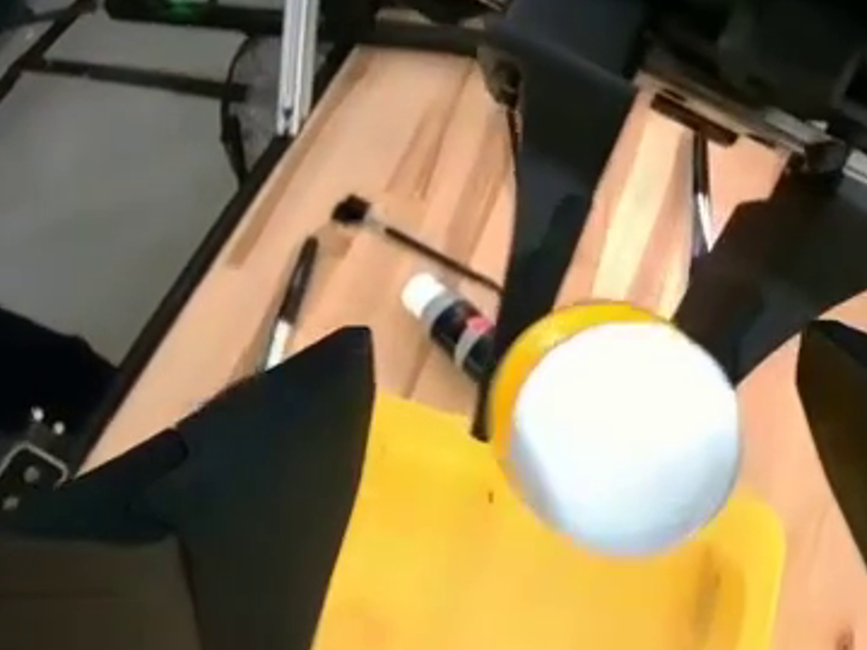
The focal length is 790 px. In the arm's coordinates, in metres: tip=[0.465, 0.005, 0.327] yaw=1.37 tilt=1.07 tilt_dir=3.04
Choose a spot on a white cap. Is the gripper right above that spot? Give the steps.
White cap: pixel (627, 439)
Spot straight below the gripper: below the image
Gap right in the image ≈ 0.003 m
Gap up in the image ≈ -0.018 m (measured in the arm's xy plane; from this camera angle, the point appears above the landing spot)
Image right, in the arm's axes = (cos(yaw), sin(yaw)) = (cos(1.37), sin(1.37)) = (0.199, 0.980)
Image up, in the arm's axes = (-sin(yaw), cos(yaw)) = (-0.980, 0.199)
Move = gap right * image right + gap up * image up = 0.003 * (0.199, 0.980) + (-0.018) * (-0.980, 0.199) = (0.018, -0.001) m
Goal = tip + move = (0.465, 0.005) + (0.018, -0.001) = (0.483, 0.004) m
Length of the move = sqrt(0.018^2 + (-0.001)^2) = 0.018 m
Lined up (within 0.02 m)? 0.018 < 0.02, so yes
